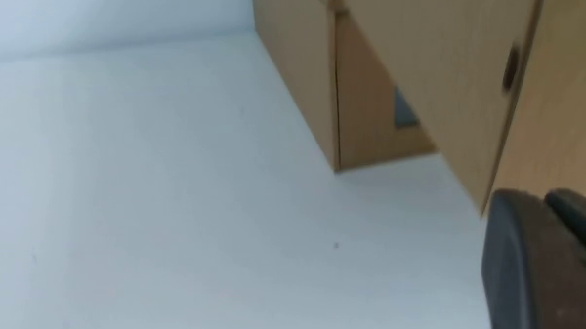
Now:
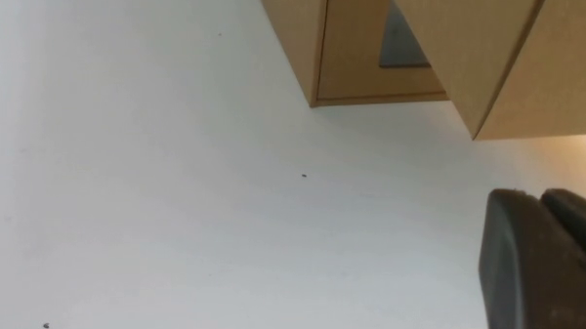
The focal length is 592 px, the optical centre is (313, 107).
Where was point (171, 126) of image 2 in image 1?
[207, 213]
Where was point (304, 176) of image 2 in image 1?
[336, 246]
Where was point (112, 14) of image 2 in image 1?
[141, 106]
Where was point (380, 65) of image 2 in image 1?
[395, 125]
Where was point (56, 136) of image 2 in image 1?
[104, 237]
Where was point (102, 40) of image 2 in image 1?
[135, 134]
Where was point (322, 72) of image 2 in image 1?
[341, 141]
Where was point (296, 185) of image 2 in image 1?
[330, 257]
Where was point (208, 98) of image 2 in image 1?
[238, 178]
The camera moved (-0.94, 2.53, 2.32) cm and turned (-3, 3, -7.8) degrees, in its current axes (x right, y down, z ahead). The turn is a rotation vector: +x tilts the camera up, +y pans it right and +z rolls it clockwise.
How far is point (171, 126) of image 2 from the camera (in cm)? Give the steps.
Match in image 1: (207, 213)
Lens distortion: small
Corrected for the turn = (207, 213) rotated by (3, -3, 7.8) degrees = (164, 165)
Shift in y = 165 − 126 = 39 px
Pixels from centre = 165 − 107 = 58 px
Depth = (focal length × move down − pixels from centre × move ahead) ÷ shift = (592 × 2.53 − 58 × 2.32) ÷ 39 = (1497.76 − 134.56) ÷ 39 = 1363.2 ÷ 39 = 35.0 cm
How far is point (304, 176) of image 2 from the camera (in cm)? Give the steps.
Match in image 1: (336, 246)
Lens distortion: small
Corrected for the turn = (336, 246) rotated by (3, -3, 7.8) degrees = (288, 213)
Shift in y = 213 − 176 = 37 px
Pixels from centre = 213 − 107 = 106 px
Depth = (focal length × move down − pixels from centre × move ahead) ÷ shift = (592 × 2.53 − 106 × 2.32) ÷ 37 = (1497.76 − 245.92) ÷ 37 = 1251.84 ÷ 37 = 33.8 cm
